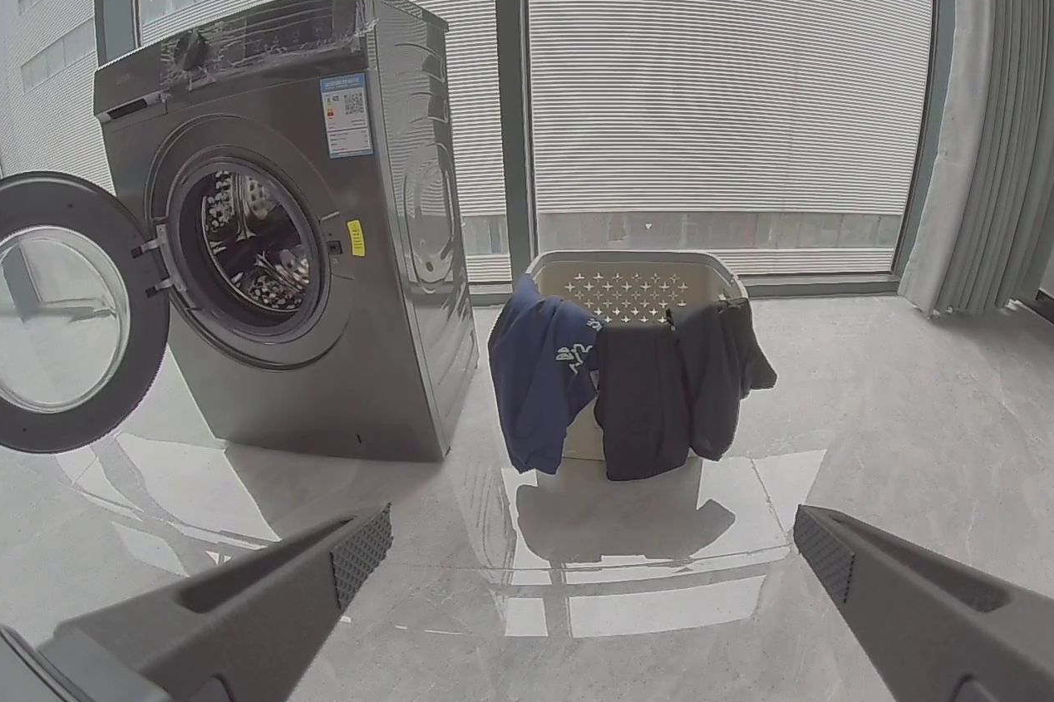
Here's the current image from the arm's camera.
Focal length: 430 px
Q: The laundry basket at (641, 286) to the blue shirt at (539, 370), how far? A rough figure will do. Tell me briefly.
A: About 342 mm, straight-line.
Q: Estimate depth: the blue shirt at (539, 370). A rough figure will do. Answer in a sentence.
A: The blue shirt at (539, 370) sits about 662 mm away.
Q: width of the blue shirt at (539, 370)? A rough figure will do. Tell me briefly.
A: roughly 184 mm
